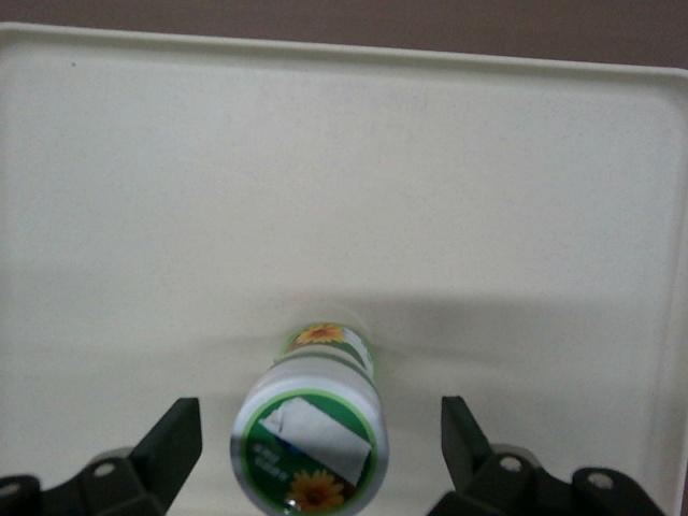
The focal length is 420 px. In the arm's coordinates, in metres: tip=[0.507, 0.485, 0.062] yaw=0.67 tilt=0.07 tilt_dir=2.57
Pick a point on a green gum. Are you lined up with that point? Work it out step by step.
Green gum: at (314, 436)
Where the gripper would land: (323, 400)
Gap right in the picture ≈ 0.000 m
Gap up in the picture ≈ -0.002 m
Picture right, in the arm's axes = (cos(yaw), sin(yaw)) = (cos(0.67), sin(0.67)) = (0.784, 0.621)
Picture up, in the arm's axes = (-sin(yaw), cos(yaw)) = (-0.621, 0.784)
Move = gap right * picture right + gap up * picture up = 0.000 * (0.784, 0.621) + (-0.002) * (-0.621, 0.784) = (0.001, -0.002) m
New position = tip + move = (0.507, 0.485) + (0.001, -0.002) = (0.508, 0.483) m
Distance to move = sqrt(0.001^2 + (-0.002)^2) = 0.002 m
Lined up (within 0.02 m)? 0.002 < 0.02, so yes
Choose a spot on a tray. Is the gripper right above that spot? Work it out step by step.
Tray: at (516, 194)
Where the gripper would land: (323, 400)
Gap right in the picture ≈ 0.096 m
Gap up in the picture ≈ 0.081 m
Picture right, in the arm's axes = (cos(yaw), sin(yaw)) = (cos(0.67), sin(0.67)) = (0.784, 0.621)
Picture up, in the arm's axes = (-sin(yaw), cos(yaw)) = (-0.621, 0.784)
Move = gap right * picture right + gap up * picture up = 0.096 * (0.784, 0.621) + 0.081 * (-0.621, 0.784) = (0.025, 0.123) m
New position = tip + move = (0.507, 0.485) + (0.025, 0.123) = (0.532, 0.608) m
Distance to move = sqrt(0.025^2 + 0.123^2) = 0.126 m
Lined up (within 0.02 m)? 0.126 >= 0.02, so no
